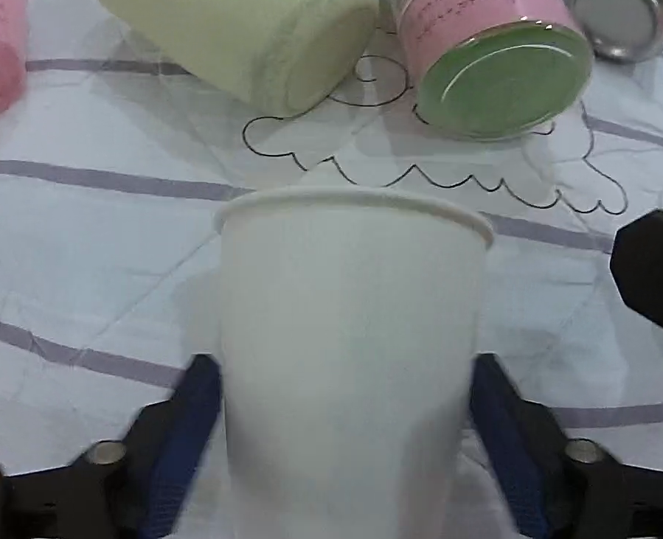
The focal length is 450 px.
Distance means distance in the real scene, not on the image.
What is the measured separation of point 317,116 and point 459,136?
5.7 cm

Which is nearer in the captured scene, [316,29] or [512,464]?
[512,464]

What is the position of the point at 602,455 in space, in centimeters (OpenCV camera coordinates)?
(5.2, 3.7, 7.1)

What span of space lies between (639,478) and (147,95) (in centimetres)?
21.0

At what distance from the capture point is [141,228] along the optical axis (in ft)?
0.511

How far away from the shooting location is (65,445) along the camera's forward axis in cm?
13.0

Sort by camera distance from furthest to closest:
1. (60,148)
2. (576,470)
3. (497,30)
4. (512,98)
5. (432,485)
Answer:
(60,148) → (512,98) → (497,30) → (432,485) → (576,470)

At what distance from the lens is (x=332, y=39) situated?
13.9 cm

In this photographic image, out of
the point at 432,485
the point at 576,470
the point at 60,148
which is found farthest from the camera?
the point at 60,148

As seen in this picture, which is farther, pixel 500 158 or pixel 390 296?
pixel 500 158

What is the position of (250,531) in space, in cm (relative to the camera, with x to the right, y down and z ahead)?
(-2.0, 6.5, 9.8)

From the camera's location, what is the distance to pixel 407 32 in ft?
0.475

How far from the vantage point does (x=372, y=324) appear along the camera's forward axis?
0.088 meters

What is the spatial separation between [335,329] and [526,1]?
0.381 feet

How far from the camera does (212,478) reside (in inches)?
5.13

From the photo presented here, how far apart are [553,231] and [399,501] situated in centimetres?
11.8

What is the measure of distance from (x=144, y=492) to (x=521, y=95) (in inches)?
6.35

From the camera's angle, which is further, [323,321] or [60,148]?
[60,148]

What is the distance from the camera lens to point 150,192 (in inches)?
6.31

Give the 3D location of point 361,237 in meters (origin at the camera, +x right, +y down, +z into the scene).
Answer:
(0.006, -0.006, 0.087)

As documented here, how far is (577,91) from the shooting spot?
0.141 m

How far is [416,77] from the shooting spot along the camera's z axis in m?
0.143

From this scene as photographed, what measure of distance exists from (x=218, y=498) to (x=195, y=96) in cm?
15.3
